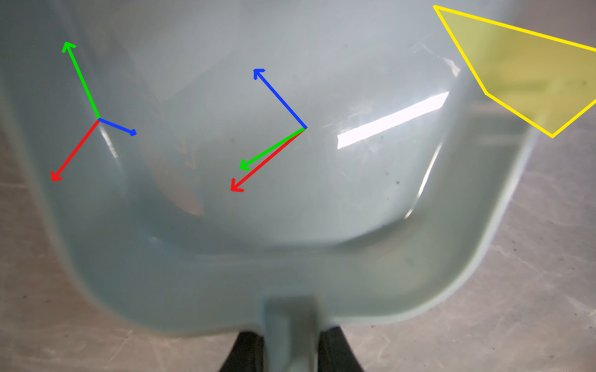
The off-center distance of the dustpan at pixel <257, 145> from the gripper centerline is 11 mm left.
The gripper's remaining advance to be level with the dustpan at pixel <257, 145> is 9 mm.
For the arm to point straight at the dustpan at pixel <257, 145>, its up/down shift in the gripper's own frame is 66 mm up.
